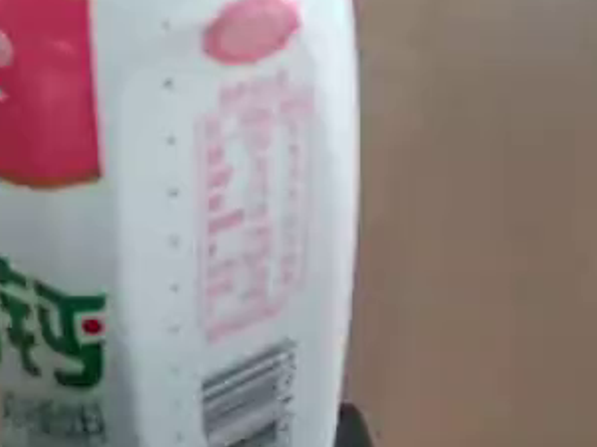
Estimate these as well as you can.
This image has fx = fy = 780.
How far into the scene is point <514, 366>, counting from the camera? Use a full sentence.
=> From the viewpoint of this photo, point <514, 366> is 9.5in away.
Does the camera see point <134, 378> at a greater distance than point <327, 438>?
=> No.
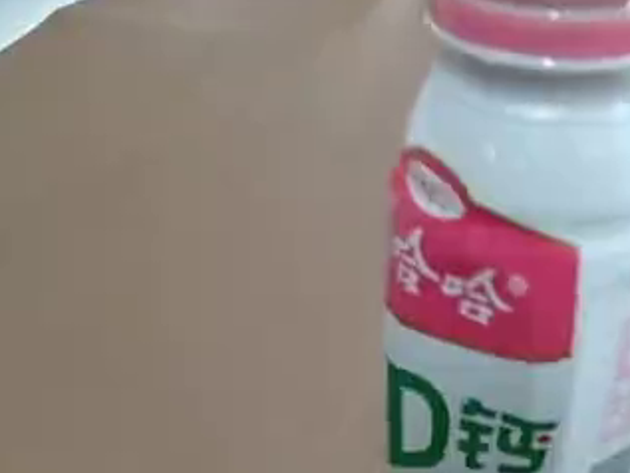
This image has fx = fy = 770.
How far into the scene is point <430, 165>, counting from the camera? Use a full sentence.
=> From the viewpoint of this photo, point <430, 165> is 4.9in away.
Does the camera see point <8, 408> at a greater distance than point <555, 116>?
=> Yes.
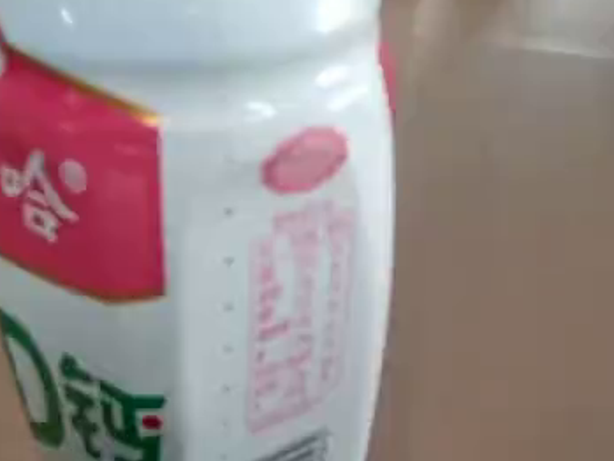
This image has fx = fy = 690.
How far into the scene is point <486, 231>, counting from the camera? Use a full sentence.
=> From the viewpoint of this photo, point <486, 231> is 12.9in away.
